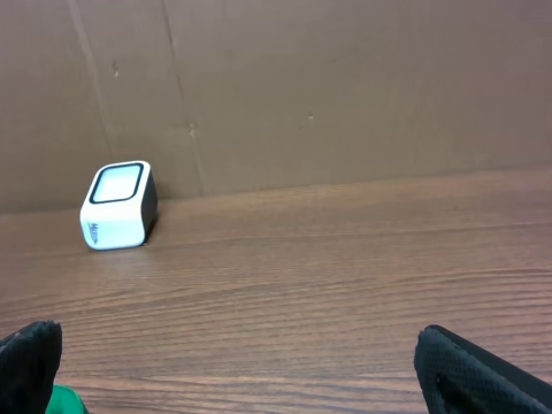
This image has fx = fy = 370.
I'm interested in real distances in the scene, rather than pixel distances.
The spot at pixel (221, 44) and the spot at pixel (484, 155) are 17.0 in apart.
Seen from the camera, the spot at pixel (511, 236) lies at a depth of 17.6 in.
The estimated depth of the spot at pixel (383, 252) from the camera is 17.4 in.
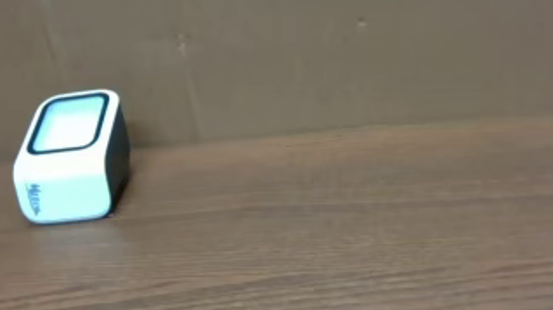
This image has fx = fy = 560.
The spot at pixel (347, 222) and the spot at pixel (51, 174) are 10.5 in apart.
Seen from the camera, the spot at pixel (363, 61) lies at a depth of 23.5 in.
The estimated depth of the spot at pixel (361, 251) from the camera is 16.7 in.
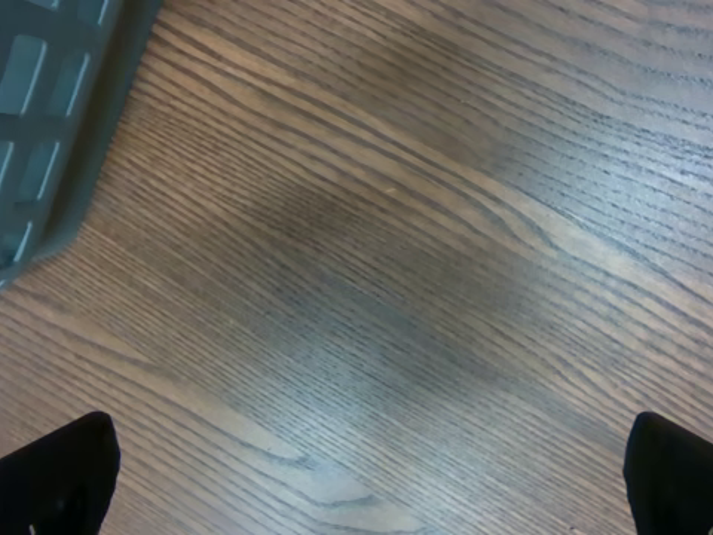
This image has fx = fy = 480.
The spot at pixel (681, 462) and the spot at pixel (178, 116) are 9.1 in apart.
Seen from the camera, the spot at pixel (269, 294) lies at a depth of 9.3 in.
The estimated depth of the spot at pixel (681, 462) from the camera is 2.9 in.
